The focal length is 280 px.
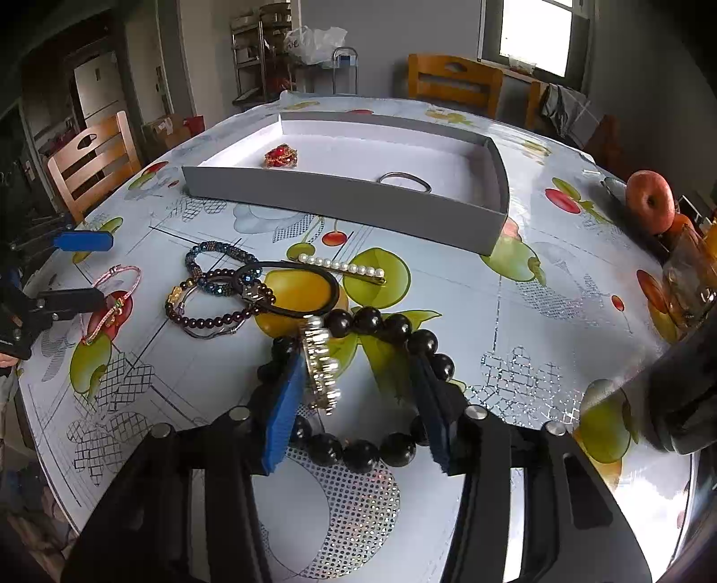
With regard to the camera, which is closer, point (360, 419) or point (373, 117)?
point (360, 419)

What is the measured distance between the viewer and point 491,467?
2.04 inches

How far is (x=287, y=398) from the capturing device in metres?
0.09

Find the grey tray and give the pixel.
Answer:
[349, 202]

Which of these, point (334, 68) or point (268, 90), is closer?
point (334, 68)

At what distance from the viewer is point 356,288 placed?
165 millimetres

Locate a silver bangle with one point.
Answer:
(403, 181)

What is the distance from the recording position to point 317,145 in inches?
12.40

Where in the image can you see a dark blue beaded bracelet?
(219, 247)

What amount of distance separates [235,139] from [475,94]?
1.14 metres

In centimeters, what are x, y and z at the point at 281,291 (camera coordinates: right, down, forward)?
(-4.5, -0.2, 16.4)

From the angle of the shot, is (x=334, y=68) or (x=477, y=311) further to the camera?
(x=334, y=68)

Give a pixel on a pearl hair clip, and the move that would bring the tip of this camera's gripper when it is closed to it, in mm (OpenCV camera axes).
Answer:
(345, 269), offset (-7, -52, 41)

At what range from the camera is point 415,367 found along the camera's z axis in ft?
0.36

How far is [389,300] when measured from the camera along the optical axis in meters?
0.16

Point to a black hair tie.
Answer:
(295,287)

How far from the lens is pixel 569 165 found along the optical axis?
0.34m

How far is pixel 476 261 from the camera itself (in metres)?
0.18

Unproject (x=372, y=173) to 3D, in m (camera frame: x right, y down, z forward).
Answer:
(0.018, -0.121, 0.258)

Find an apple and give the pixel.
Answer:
[650, 202]

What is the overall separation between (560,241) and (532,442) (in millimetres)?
215

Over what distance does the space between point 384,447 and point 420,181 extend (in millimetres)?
227

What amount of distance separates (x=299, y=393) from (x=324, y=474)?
0.04 meters
